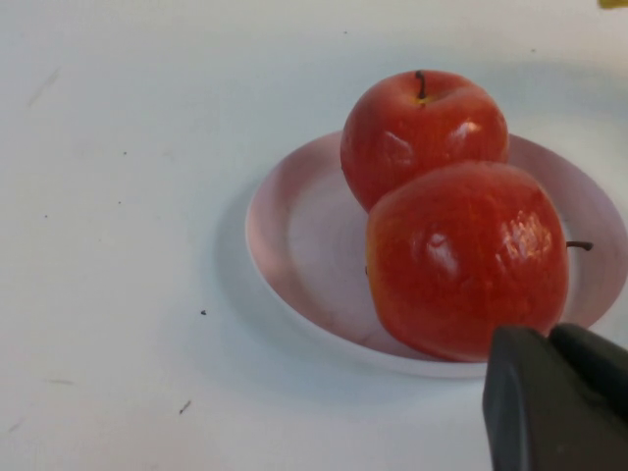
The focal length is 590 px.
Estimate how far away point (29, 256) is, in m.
0.31
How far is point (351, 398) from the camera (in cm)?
24.6
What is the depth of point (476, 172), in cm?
22.3
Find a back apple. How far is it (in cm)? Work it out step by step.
Location: (419, 122)
Edges: (341, 157), (494, 102)
Size in pixels = √((494 - 341)² + (157 - 102)²) = 163 px
Real size ≈ 7.6 cm
Depth = focal length · real size / size in pixels = 590 · 7.6 / 163 = 27.5 cm
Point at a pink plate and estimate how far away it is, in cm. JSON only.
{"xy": [306, 221], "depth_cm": 32.4}
